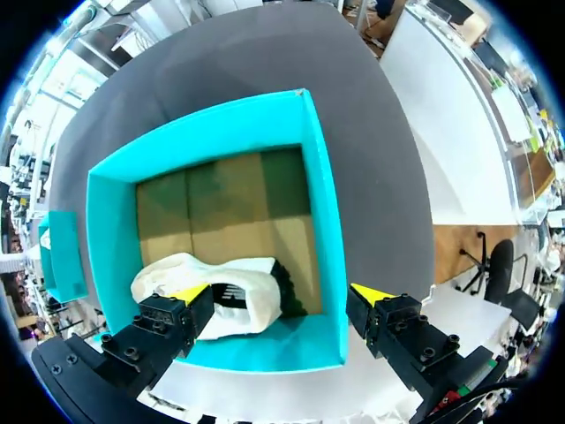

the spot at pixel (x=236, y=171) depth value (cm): 30.3
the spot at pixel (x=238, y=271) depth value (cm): 22.3
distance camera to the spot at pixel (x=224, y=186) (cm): 30.3
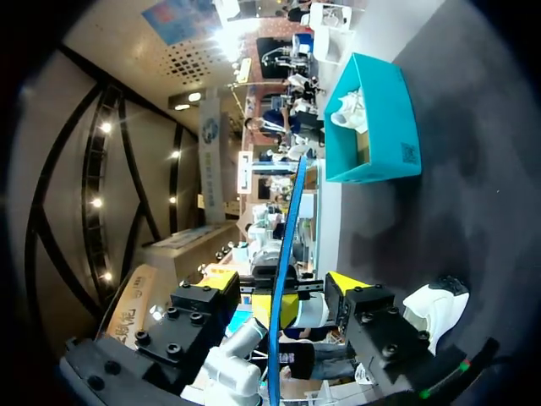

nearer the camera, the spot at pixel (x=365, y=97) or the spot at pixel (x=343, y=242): spot at pixel (x=365, y=97)
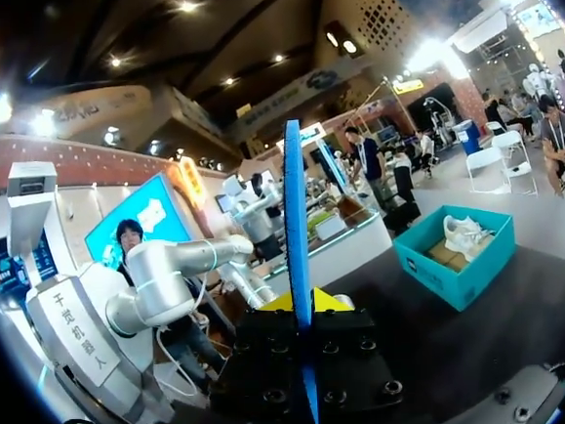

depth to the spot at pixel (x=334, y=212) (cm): 154.7
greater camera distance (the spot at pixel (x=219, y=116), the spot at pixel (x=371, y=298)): spot at pixel (x=219, y=116)
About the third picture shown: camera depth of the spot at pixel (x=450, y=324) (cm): 33.5
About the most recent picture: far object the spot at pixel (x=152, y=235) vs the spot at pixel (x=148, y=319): spot at pixel (x=152, y=235)
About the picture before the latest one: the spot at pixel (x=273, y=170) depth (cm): 278.5
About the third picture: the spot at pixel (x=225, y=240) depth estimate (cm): 66.2
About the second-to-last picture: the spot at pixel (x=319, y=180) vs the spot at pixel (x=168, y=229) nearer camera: spot at pixel (x=319, y=180)
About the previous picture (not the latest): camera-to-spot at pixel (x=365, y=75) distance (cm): 28.0
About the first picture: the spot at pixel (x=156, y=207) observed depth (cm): 31.2
